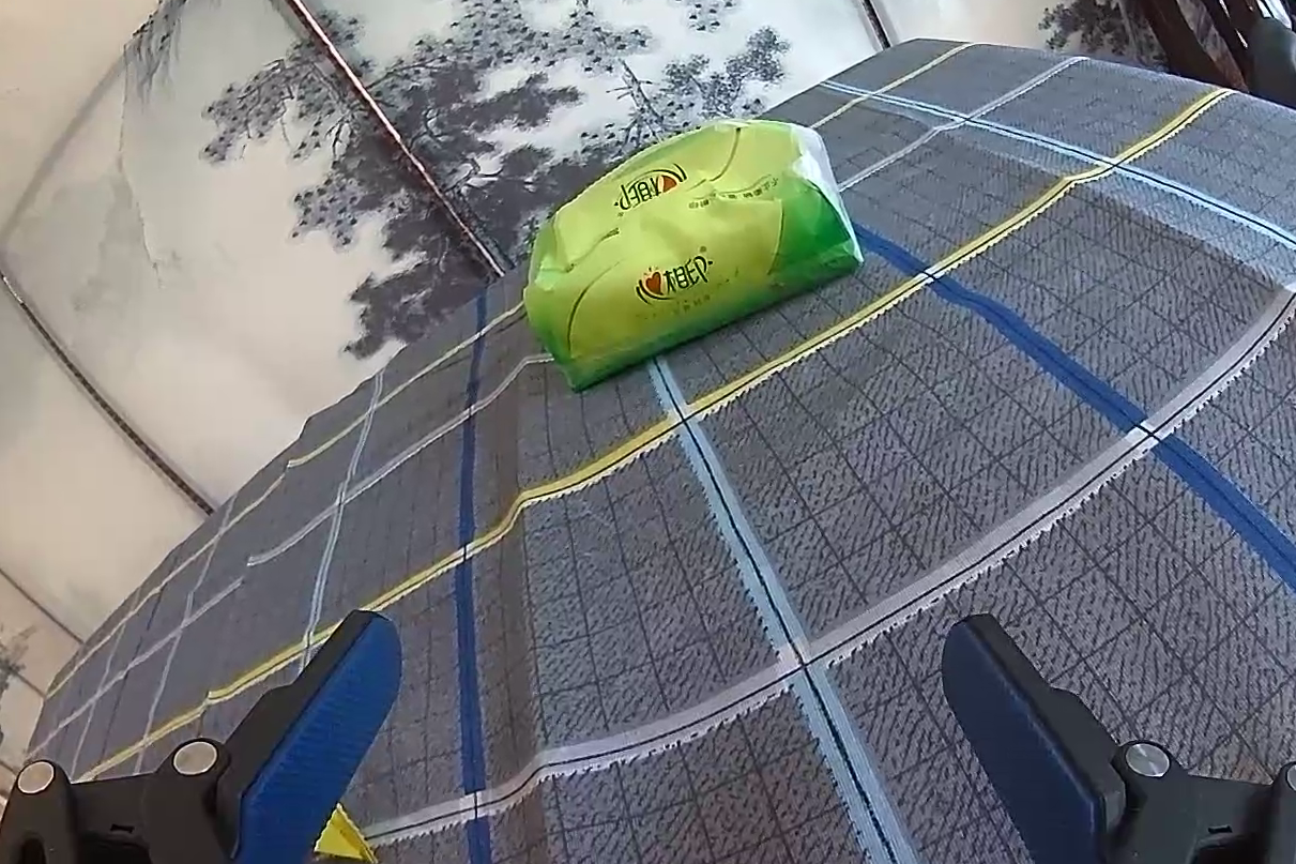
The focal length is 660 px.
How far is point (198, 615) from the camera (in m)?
0.381
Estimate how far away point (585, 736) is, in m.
0.156
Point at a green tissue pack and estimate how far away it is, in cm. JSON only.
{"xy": [688, 248], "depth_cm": 24.6}
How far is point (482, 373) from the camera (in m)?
0.371
